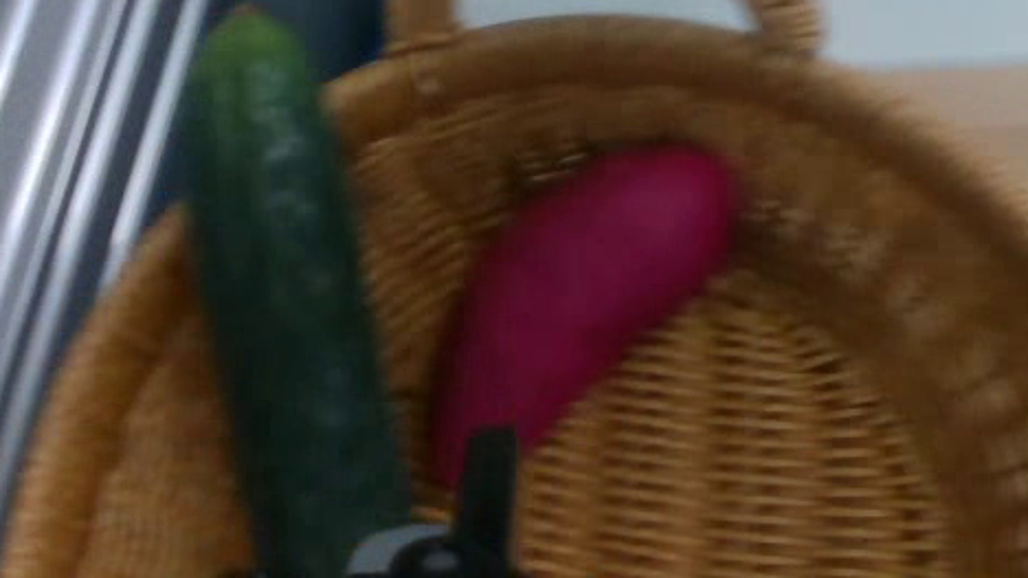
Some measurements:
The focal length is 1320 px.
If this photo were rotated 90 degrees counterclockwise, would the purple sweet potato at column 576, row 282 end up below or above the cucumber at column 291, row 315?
above
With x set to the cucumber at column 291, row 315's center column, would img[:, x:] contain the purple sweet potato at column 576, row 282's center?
yes
